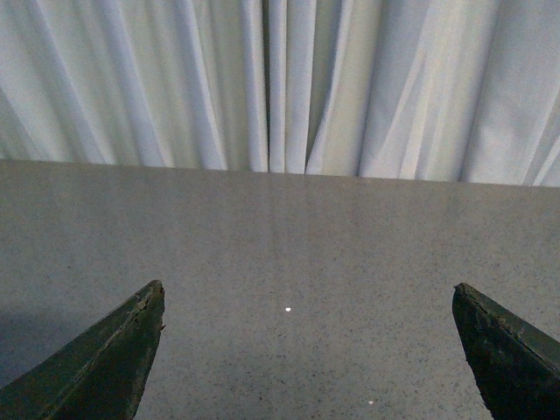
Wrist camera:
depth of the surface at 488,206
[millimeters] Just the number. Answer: 570
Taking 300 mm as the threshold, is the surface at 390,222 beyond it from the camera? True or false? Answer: True.
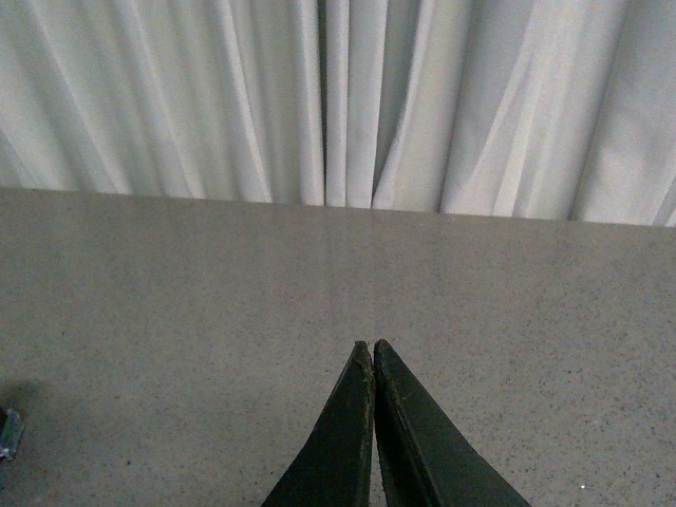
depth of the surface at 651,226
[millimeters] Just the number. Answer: 579
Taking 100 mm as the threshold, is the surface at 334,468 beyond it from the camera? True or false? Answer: False.
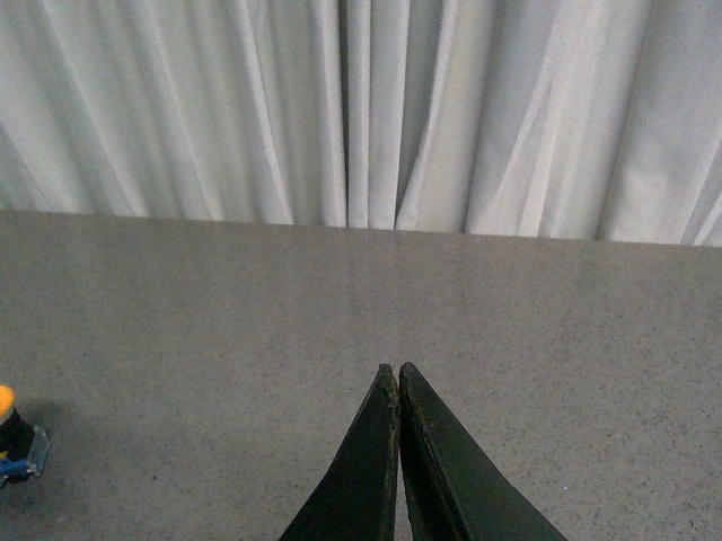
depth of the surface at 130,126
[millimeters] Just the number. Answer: 690
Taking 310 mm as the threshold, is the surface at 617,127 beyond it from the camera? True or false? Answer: True.
